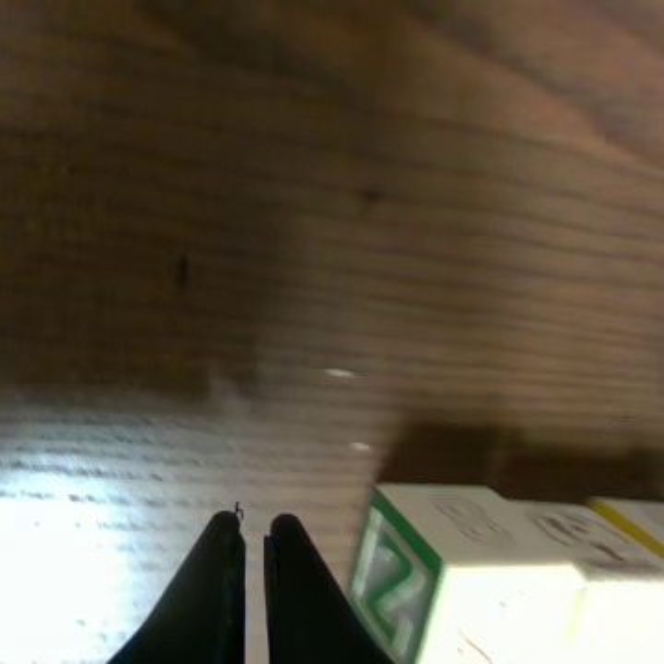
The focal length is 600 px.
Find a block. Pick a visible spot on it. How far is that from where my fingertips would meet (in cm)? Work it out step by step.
Where the fingertips would meet: at (249, 545), depth ≈ 9.5 cm
Block: at (465, 583), depth ≈ 10.6 cm
Forward = object depth − fingertip depth = 10.6 − 9.5 = 1.1 cm
Right of the fingertips ≈ 3.8 cm
Down from the fingertips ≈ 1.1 cm
Straight-line distance = √(forward² + right² + down²) = √(1.1² + 3.8² + 1.1²) = 4.1 cm
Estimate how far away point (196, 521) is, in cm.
12.1
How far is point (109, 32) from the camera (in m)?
0.094
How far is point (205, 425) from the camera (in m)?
0.116
